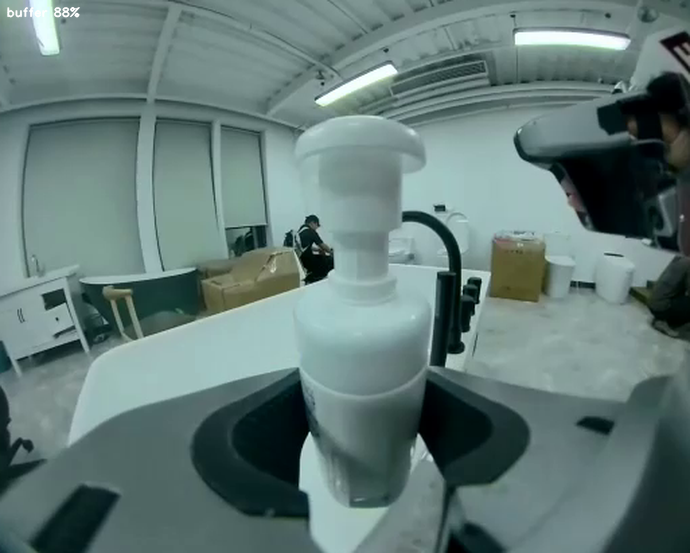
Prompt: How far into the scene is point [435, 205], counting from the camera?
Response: 294 centimeters.

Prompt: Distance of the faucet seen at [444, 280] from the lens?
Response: 28 centimeters.

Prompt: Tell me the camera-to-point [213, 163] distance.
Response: 238 centimeters.

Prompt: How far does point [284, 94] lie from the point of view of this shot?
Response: 219 centimeters.

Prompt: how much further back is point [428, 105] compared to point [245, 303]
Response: 53 centimeters.

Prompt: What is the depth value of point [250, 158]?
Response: 283 centimeters.

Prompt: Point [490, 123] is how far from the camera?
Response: 203 centimeters.

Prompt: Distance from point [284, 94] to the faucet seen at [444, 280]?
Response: 333 centimeters.

